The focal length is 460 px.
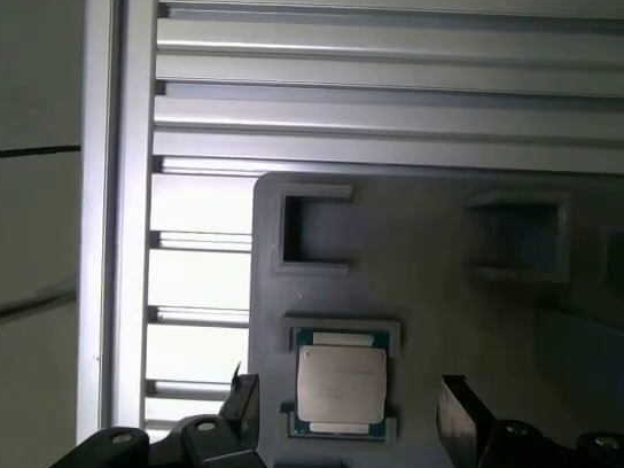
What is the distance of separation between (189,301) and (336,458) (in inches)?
4.39

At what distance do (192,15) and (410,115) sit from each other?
12.5 cm

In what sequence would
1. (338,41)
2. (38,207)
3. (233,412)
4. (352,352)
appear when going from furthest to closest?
(38,207) > (338,41) > (352,352) > (233,412)

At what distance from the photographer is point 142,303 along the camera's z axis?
0.238 meters

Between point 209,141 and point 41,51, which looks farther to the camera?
point 41,51

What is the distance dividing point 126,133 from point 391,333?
0.170 m

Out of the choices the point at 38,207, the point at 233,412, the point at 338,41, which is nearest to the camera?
the point at 233,412

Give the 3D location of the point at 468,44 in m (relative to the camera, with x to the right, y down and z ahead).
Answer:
(0.081, -0.098, 0.236)

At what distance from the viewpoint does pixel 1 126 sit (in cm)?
109.2

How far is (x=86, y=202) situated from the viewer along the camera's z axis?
0.238 meters

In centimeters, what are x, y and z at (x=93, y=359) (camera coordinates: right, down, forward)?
(-11.6, 6.7, 23.7)

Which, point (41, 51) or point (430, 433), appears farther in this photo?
point (41, 51)

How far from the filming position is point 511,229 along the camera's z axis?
22.7cm

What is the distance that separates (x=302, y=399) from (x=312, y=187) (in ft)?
0.334

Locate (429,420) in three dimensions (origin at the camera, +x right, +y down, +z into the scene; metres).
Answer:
(0.060, 0.096, 0.229)

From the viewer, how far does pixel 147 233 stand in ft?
0.783

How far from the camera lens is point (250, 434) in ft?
0.402

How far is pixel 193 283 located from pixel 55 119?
3.468 ft

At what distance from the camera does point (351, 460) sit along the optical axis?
22.9 centimetres

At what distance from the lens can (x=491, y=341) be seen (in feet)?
0.747

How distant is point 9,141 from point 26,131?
0.161 ft

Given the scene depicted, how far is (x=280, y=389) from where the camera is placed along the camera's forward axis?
228mm
